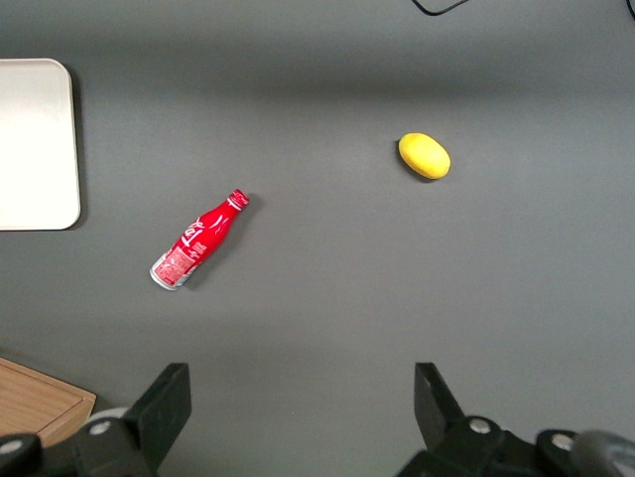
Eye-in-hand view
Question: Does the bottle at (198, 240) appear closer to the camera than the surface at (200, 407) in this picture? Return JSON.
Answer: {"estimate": true}

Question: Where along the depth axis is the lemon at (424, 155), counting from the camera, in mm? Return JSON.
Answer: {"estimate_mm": 540}

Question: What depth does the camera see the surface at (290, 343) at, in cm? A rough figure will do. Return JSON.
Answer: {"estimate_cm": 62}

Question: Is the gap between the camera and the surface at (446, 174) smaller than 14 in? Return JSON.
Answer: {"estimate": false}

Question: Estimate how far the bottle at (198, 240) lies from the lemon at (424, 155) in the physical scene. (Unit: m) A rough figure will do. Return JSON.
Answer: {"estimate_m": 0.33}

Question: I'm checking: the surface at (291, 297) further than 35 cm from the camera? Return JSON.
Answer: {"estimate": true}

